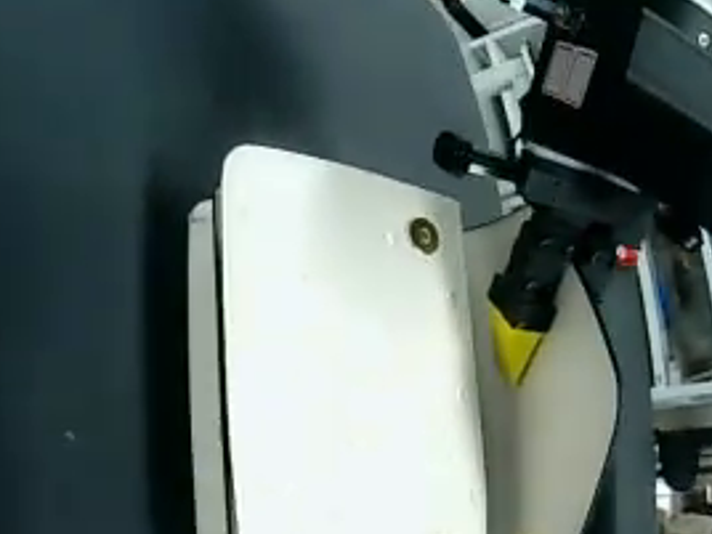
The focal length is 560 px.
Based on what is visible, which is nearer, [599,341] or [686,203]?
[686,203]

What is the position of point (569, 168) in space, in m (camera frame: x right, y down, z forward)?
(0.082, -0.042, 0.207)

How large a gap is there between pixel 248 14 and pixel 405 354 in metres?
0.260

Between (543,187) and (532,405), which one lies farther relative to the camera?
(532,405)

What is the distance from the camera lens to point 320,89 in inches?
15.70

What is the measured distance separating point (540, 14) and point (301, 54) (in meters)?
0.237

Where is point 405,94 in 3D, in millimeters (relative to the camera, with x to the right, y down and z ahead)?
(49, -167, 522)

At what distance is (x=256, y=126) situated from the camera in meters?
0.329

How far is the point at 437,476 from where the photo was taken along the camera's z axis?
0.774 feet

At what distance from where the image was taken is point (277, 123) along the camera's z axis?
34.5cm

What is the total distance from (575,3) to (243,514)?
229 millimetres

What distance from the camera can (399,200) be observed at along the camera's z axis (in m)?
0.269

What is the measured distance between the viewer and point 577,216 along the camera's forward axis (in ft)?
0.725

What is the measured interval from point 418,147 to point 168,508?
39.1 centimetres

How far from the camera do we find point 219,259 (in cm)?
20.2

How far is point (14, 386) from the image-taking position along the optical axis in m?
0.172

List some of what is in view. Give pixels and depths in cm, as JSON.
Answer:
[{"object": "bag", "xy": [349, 397], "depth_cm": 21.9}]

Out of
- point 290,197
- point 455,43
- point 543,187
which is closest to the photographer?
point 543,187
